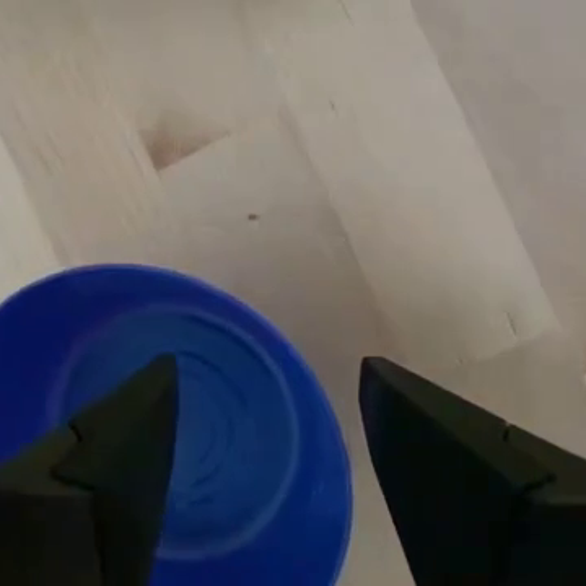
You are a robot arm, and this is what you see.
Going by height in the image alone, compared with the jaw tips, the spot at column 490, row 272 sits higher.
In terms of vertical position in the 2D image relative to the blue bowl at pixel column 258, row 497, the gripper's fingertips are further up.
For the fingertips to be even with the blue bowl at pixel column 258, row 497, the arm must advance 0.044 metres.
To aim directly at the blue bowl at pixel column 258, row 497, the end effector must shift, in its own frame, down.
